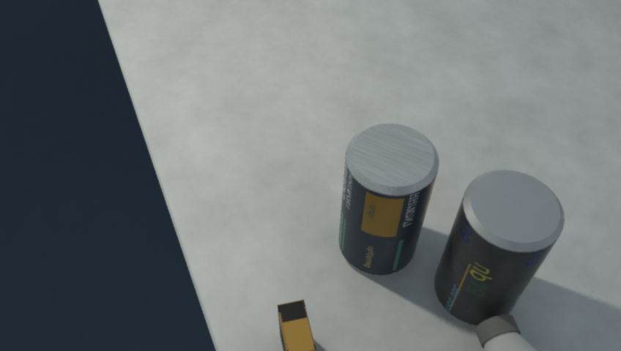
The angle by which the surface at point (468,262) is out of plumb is 0°.
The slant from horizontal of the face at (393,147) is 0°.
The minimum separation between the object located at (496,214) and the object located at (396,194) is 2.2 cm.
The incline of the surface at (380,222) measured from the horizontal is 90°.
